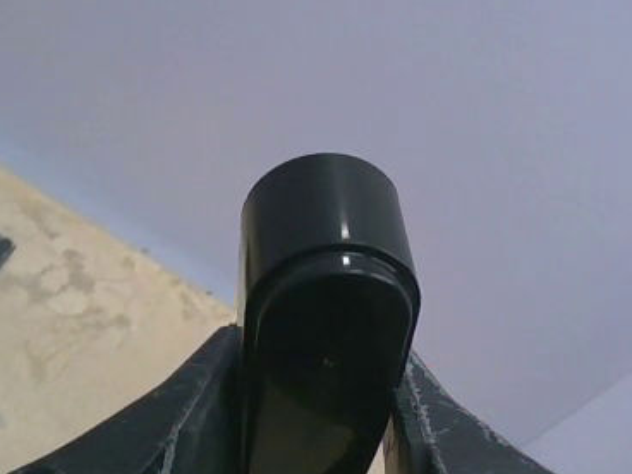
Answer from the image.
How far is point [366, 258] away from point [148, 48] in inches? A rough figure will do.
21
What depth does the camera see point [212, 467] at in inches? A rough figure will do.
4
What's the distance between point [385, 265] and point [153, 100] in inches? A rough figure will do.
21
